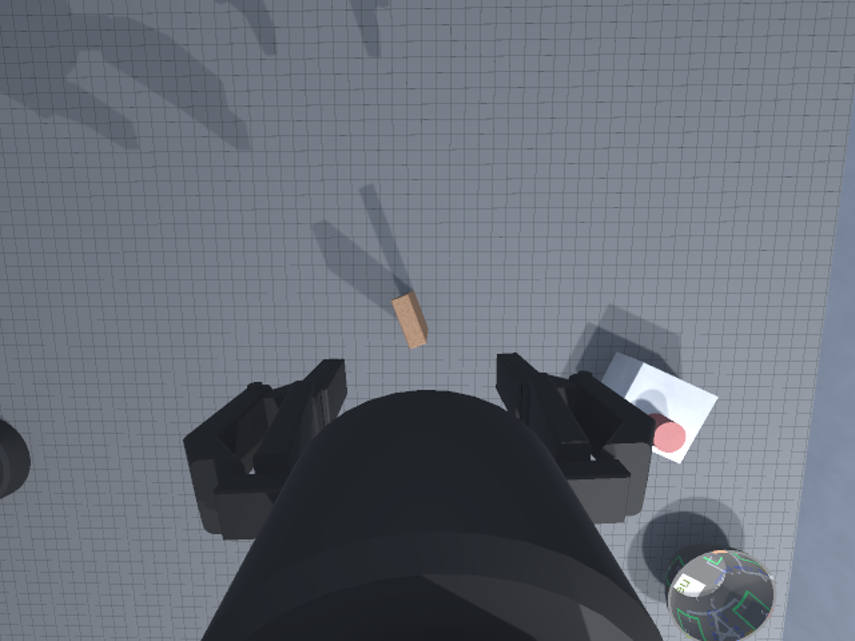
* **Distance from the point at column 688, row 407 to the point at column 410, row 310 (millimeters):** 251 mm
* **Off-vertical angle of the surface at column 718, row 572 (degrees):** 89 degrees
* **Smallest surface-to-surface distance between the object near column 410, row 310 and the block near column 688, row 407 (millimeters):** 174 mm
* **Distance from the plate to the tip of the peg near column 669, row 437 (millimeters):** 19 mm
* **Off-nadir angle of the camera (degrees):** 7 degrees
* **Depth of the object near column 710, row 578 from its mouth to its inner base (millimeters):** 30 mm
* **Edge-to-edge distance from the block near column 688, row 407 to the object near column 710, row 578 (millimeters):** 99 mm
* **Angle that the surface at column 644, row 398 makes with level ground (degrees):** 0 degrees
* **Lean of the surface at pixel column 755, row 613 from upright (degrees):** 24 degrees
